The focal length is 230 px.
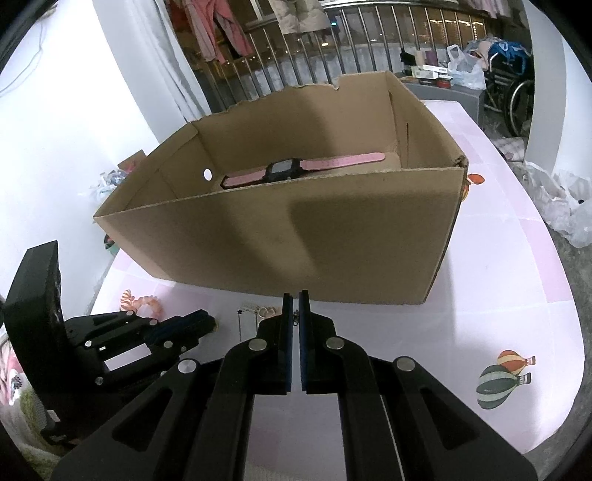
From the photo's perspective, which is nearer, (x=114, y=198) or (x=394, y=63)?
(x=114, y=198)

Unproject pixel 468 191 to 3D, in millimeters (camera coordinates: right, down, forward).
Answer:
(184, -56, 183)

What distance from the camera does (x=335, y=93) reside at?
218mm

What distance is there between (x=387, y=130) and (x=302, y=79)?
6.805ft

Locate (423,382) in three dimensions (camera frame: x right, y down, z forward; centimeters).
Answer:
(4.1, 4.3, 5.4)

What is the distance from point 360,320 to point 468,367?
0.281 ft

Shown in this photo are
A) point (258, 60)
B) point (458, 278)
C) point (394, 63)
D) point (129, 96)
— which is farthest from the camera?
point (258, 60)

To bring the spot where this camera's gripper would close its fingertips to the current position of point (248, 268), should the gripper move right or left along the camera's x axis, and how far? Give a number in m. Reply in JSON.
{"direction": "left", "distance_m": 0.030}

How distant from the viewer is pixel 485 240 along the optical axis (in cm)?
14.5

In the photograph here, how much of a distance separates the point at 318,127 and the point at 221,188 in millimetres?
168

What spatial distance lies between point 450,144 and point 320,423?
16.0cm

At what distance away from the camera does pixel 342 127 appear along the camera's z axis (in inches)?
9.81

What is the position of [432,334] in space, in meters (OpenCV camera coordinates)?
(0.092, 0.059, 0.122)

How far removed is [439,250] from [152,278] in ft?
0.951

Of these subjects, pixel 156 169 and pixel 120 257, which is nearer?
pixel 156 169

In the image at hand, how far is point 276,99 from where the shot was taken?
0.788ft

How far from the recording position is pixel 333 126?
0.826 feet

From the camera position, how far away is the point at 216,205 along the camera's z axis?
0.097 m

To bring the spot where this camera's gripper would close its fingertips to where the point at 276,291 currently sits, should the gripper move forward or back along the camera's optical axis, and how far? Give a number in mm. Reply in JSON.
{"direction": "forward", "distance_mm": 38}

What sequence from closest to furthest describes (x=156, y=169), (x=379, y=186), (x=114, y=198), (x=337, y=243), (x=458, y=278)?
(x=379, y=186) → (x=337, y=243) → (x=458, y=278) → (x=114, y=198) → (x=156, y=169)

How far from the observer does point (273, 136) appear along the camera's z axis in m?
0.282

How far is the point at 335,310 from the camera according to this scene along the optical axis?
0.158 metres

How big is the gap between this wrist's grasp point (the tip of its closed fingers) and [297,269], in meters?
0.022

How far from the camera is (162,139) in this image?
3.370 feet

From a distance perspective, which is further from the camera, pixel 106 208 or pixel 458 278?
pixel 106 208

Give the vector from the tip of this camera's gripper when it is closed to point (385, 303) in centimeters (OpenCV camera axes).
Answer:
(6.4, 0.5, 1.8)

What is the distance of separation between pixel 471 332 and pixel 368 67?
2.209 m
